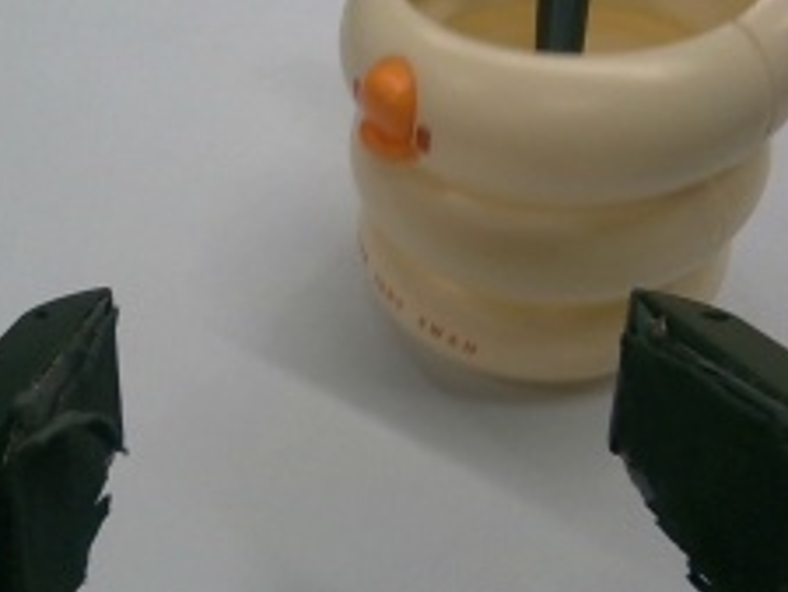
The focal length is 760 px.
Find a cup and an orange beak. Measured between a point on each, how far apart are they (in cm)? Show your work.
Cup: pixel (579, 152), depth ≈ 14.3 cm
Orange beak: pixel (390, 106), depth ≈ 15.6 cm
Difference in the image plane ≈ 3.6 cm
Depth difference = 15.6 - 14.3 = 1.3 cm
Straight-line distance = √(difference in the image plane² + depth difference²) = √(3.6² + 1.3²) = 3.8 cm
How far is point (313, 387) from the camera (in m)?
0.22
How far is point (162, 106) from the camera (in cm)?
32.1
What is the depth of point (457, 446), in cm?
20.3
